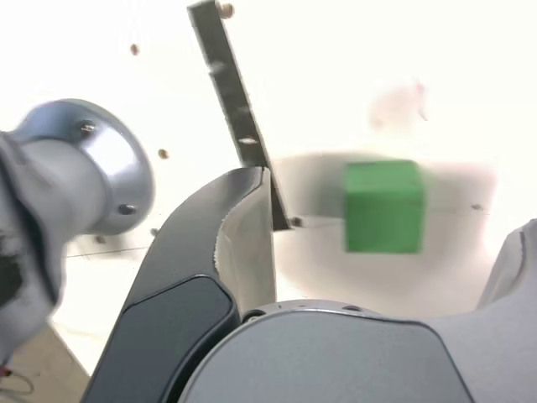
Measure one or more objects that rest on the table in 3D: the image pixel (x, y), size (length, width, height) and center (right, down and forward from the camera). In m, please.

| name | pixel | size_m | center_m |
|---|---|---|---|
| green cube | [384, 201] | [0.040, 0.039, 0.040] | [0.064, 0.001, 0.188] |

